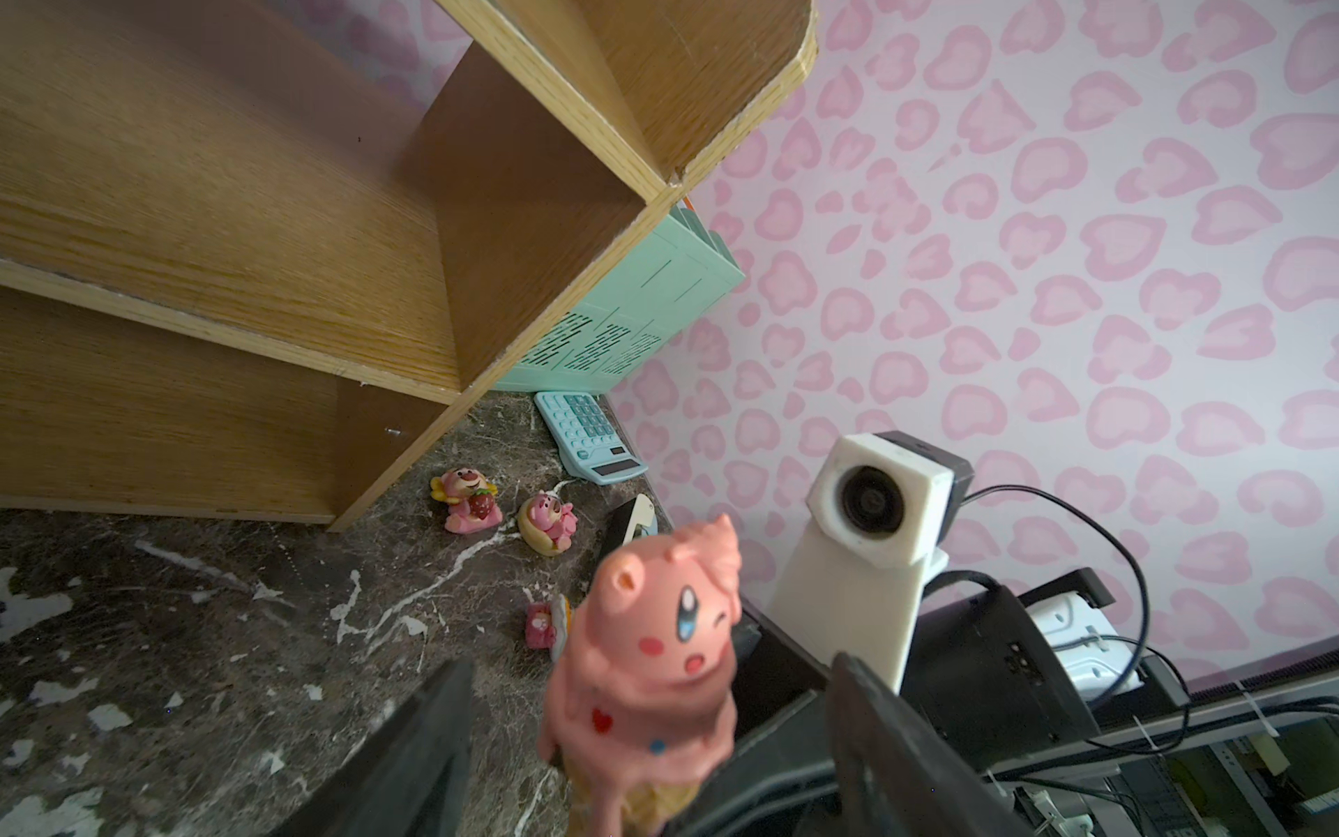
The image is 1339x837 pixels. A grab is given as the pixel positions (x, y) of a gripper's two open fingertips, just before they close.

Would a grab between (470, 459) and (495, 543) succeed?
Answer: Yes

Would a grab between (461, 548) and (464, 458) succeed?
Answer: Yes

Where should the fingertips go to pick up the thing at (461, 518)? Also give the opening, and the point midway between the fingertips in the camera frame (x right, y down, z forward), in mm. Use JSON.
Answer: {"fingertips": [[459, 543], [471, 465]], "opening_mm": 78, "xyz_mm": [-169, 72, 421]}

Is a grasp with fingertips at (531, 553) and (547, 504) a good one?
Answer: Yes

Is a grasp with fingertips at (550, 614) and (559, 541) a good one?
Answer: No

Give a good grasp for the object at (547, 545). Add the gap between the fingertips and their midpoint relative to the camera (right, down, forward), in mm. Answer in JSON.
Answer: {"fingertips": [[514, 543], [533, 488]], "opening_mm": 70, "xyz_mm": [-133, 93, 479]}

